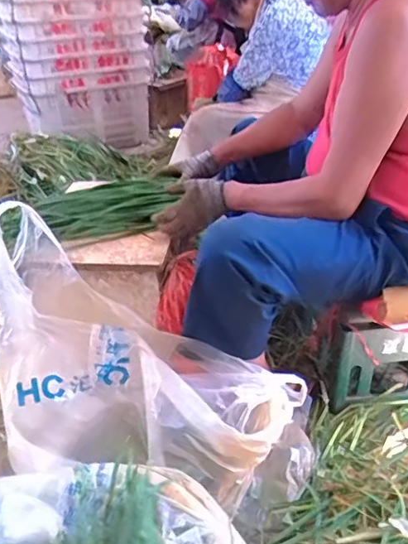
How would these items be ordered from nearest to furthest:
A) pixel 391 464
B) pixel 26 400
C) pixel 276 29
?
pixel 391 464
pixel 26 400
pixel 276 29

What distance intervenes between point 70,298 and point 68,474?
1.531ft

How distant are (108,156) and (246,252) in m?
1.738

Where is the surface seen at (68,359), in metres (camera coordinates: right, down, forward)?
(-0.255, 0.168, 0.982)

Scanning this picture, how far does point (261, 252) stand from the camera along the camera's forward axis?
35.08 inches

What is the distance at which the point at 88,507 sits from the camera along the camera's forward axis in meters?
0.614

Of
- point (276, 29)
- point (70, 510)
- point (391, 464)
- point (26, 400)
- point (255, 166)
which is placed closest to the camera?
point (70, 510)

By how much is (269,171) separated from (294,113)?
0.174m

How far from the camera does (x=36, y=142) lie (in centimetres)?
224.0

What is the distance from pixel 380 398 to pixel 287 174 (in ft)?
2.017

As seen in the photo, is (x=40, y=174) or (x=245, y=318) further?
(x=40, y=174)

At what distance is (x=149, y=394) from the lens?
941 millimetres

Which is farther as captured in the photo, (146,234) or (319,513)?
(146,234)

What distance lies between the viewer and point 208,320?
3.196 feet

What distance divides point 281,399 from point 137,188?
61.8cm

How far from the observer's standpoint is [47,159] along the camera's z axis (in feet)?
6.952

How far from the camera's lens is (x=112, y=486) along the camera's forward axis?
652mm

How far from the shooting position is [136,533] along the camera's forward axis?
0.590 meters

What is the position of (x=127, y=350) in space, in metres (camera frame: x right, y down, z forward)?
(-0.146, 0.155, 1.005)

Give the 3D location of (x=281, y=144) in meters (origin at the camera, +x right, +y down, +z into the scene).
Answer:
(0.197, -0.313, 1.359)

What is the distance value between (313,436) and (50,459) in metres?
0.526

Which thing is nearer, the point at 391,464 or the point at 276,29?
the point at 391,464

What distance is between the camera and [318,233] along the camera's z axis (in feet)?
3.201
